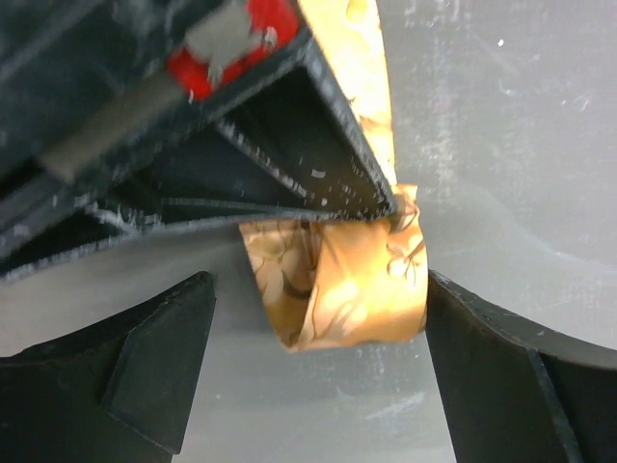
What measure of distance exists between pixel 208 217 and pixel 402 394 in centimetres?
11.8

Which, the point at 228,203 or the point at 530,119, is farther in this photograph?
the point at 530,119

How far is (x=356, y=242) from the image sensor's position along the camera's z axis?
0.420 feet

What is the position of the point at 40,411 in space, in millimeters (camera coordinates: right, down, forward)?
(-43, 28, 58)

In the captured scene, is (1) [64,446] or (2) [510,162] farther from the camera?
(2) [510,162]

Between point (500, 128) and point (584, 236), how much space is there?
56 mm

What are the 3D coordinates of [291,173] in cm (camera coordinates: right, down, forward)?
(-0.6, -1.6, 10.4)

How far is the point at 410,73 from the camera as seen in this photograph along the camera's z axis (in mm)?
134

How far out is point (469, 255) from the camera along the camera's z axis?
0.490 ft

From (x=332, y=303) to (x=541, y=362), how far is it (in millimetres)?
64

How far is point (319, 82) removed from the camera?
71 millimetres

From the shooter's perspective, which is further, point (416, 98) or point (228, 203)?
point (416, 98)

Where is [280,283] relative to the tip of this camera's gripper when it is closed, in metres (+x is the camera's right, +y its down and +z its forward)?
(-0.013, 0.000, -0.008)

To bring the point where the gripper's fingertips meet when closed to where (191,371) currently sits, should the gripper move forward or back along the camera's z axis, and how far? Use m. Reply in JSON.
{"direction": "back", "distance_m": 0.026}

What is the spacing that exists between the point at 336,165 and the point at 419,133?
5.1 cm

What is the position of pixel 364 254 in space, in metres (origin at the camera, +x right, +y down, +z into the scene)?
(0.017, 0.007, 0.126)

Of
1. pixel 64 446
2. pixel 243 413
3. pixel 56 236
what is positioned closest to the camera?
pixel 64 446

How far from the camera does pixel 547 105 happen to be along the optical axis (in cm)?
13.6

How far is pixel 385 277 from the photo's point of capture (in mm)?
124

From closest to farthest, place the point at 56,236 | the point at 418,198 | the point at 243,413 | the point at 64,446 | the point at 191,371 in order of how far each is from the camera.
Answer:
the point at 64,446 < the point at 56,236 < the point at 191,371 < the point at 418,198 < the point at 243,413

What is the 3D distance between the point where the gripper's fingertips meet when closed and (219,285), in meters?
0.04

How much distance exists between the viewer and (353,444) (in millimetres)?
171

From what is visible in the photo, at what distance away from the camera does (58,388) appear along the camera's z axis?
0.200 ft

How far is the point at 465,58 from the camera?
13.3cm

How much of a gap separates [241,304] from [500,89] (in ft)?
0.42

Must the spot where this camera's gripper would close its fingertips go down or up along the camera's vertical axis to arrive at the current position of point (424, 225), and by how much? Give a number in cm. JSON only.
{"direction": "up", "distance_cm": 2.2}

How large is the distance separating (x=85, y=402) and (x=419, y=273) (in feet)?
0.32
